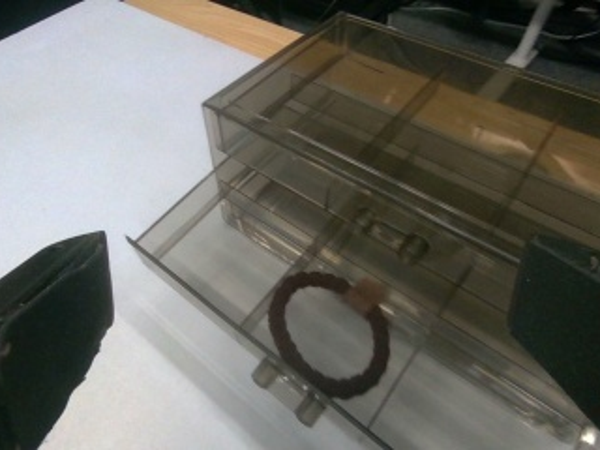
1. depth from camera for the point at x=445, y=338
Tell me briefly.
The camera sees the point at x=445, y=338 at a depth of 23.3 centimeters.
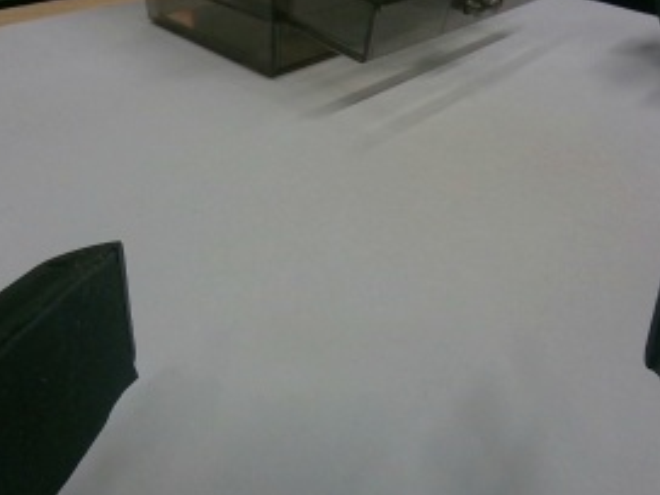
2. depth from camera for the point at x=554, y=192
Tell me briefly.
The camera sees the point at x=554, y=192 at a depth of 26.0 centimeters.
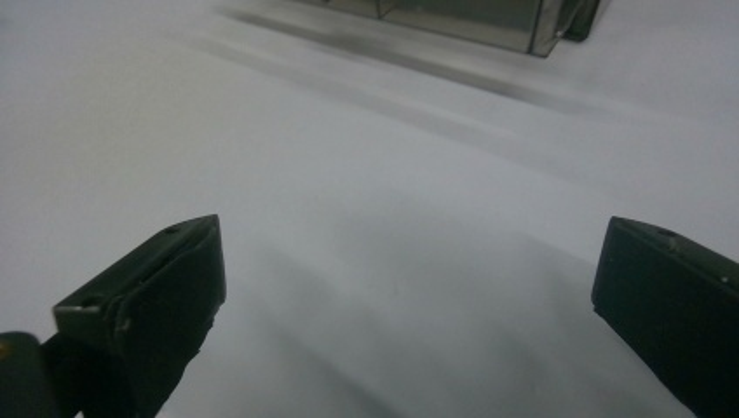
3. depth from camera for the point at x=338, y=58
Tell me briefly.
The camera sees the point at x=338, y=58 at a depth of 22.3 centimeters.
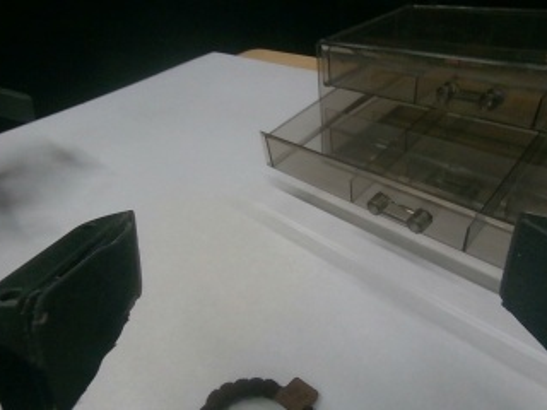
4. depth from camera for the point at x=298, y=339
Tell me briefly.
The camera sees the point at x=298, y=339 at a depth of 20.2 centimeters.
